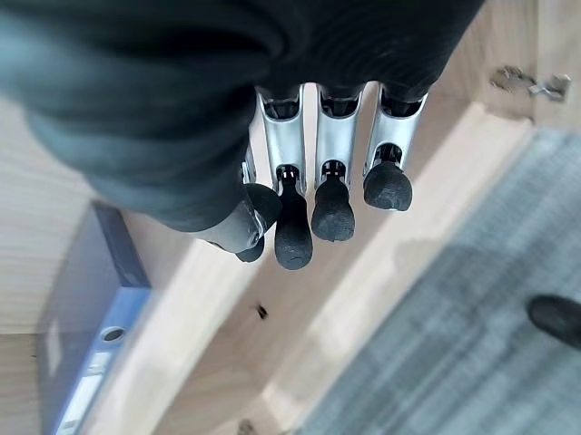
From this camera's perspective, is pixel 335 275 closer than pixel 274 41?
No

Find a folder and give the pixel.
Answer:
[82,335]

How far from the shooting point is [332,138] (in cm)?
12.6

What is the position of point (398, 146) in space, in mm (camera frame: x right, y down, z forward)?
(52, -36, 121)

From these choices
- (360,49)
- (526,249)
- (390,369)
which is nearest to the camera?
(360,49)

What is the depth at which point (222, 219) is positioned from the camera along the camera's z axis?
0.08m

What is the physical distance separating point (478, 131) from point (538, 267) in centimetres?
25.8

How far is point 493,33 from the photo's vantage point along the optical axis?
0.35m

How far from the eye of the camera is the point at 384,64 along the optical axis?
0.237 feet

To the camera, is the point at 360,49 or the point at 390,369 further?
the point at 390,369

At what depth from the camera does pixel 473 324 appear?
0.51 meters

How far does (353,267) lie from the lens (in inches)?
24.04

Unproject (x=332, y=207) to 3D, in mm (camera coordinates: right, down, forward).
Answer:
(23, -10, 118)

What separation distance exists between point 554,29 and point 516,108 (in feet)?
0.58

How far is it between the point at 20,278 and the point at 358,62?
634 millimetres

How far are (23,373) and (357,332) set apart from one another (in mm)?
589

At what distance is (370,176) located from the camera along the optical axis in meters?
0.12

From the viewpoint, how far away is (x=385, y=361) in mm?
592
